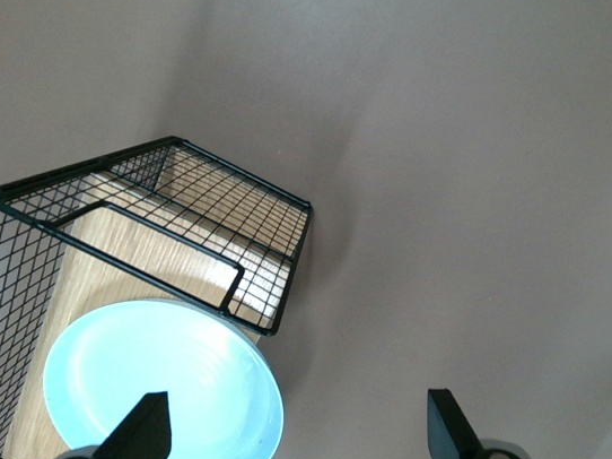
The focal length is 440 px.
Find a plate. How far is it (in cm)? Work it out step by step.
Pixel: (130, 349)
Edge pixels: (62, 334), (271, 456)
Size in the image = sqrt((271 - 62)**2 + (456 - 334)**2) = 242 px
Real size ~ 18.3 cm
Distance from the camera = focal length * real size / size in the image = 440 * 18.3 / 242 = 33.3 cm
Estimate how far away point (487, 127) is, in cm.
42.0
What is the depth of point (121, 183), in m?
0.292
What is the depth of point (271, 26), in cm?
39.8
